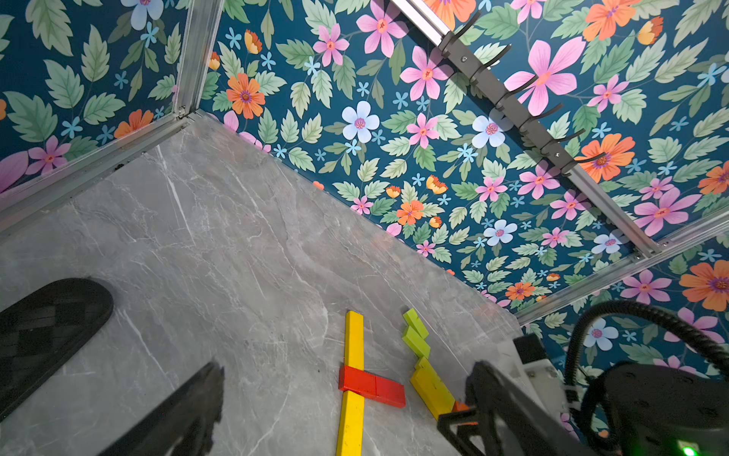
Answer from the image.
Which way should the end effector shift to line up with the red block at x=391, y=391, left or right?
right
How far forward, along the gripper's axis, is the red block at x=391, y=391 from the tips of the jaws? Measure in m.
0.190m
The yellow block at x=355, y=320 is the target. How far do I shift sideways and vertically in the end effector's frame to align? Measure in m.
right by 0.004m, then down by 0.245m
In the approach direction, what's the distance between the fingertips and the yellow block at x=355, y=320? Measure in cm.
26.8cm
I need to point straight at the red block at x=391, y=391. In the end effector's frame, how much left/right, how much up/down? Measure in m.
right by 0.061m, then down by 0.310m
